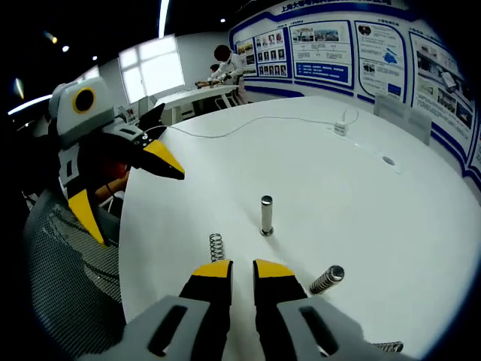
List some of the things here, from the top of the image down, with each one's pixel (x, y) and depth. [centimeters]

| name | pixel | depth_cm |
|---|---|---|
| blue white wall poster | [245, 49] | 292.3 |
| white desk | [172, 101] | 164.9 |
| white power adapter | [340, 128] | 37.1 |
| silver metal pin | [267, 201] | 15.4 |
| metal spring | [217, 253] | 17.0 |
| metal spring | [332, 276] | 9.0 |

